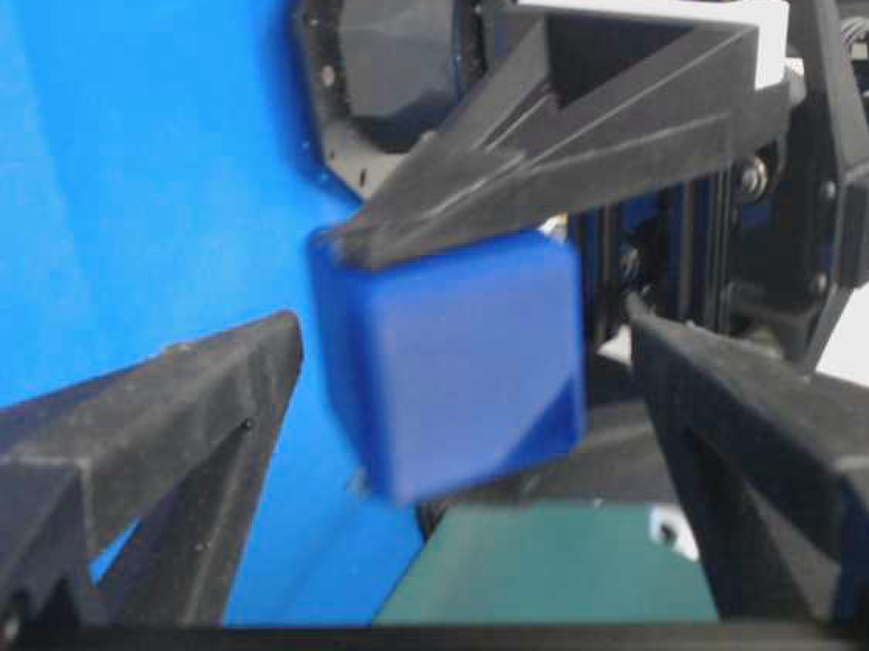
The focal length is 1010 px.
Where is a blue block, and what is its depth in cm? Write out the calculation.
Pixel: (455, 350)
Opposite edges: (328, 370), (581, 356)
Span in pixels = sqrt((581 - 328)^2 + (370 - 356)^2) = 253 px
True span ≈ 4.5 cm
Depth = focal length * true span / span in pixels = 1010 * 4.5 / 253 = 18.0 cm
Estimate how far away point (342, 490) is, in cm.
61.9
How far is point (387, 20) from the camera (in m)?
0.554
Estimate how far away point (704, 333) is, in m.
0.139
